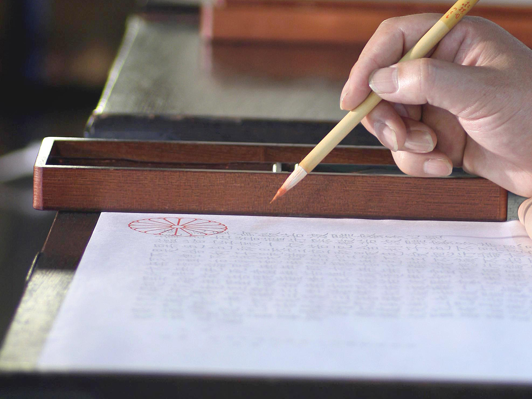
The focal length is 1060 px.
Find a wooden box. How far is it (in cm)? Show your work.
Position in the image: (250, 183)
Opposite edges: (37, 169), (505, 197)
Span in pixels = sqrt((505 - 37)^2 + (197 - 169)^2) = 469 px
Real span: about 27.1 cm
Distance = focal length * real span / span in pixels = 1060 * 27.1 / 469 = 61.2 cm
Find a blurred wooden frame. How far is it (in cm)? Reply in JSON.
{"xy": [368, 12], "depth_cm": 92.1}
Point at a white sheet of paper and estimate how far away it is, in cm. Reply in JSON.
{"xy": [341, 301], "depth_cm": 52.9}
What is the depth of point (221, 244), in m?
0.577
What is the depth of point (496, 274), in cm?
56.0
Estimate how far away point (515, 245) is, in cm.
59.3
